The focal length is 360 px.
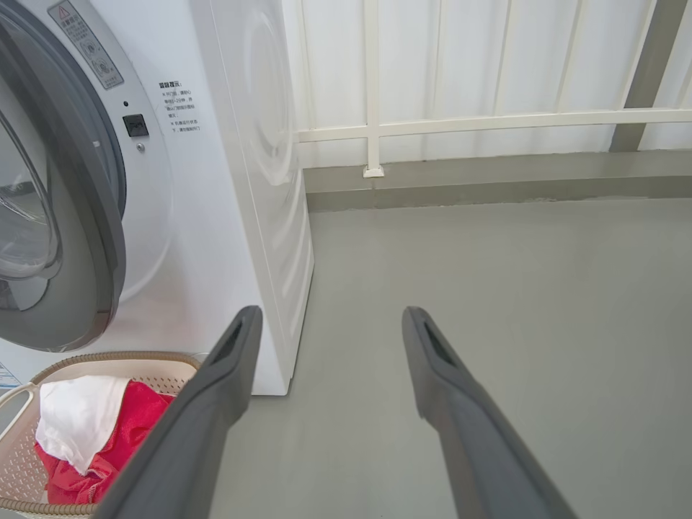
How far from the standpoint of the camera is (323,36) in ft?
3.352

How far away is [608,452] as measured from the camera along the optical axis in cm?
49.7

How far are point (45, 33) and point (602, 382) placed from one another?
862mm

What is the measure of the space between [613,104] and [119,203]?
4.507 feet

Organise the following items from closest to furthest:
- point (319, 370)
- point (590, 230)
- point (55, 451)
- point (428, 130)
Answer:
point (55, 451), point (319, 370), point (590, 230), point (428, 130)

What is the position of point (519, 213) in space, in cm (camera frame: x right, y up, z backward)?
(50.3, 13.4, -106.9)

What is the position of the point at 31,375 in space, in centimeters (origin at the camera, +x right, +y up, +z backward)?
(-56.6, -20.9, -58.3)

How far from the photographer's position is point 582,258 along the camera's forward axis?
34.21 inches

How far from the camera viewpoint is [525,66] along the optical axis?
107.5cm

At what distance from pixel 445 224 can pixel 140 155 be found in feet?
2.774

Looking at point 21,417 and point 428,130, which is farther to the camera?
point 428,130

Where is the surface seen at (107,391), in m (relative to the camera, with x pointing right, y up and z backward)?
(-0.331, -0.183, -0.463)

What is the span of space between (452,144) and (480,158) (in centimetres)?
11.2

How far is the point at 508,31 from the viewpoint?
101.4cm

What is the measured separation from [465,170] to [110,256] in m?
1.133

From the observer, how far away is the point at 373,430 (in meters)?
0.543

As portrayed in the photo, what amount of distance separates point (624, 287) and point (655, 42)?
0.768 metres

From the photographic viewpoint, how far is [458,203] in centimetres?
115.6

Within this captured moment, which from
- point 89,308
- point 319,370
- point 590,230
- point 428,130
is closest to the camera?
point 89,308

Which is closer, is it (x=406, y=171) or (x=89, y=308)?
(x=89, y=308)

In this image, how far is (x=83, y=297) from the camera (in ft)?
1.096

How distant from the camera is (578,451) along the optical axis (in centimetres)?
50.2

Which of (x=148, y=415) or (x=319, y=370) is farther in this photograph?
(x=319, y=370)
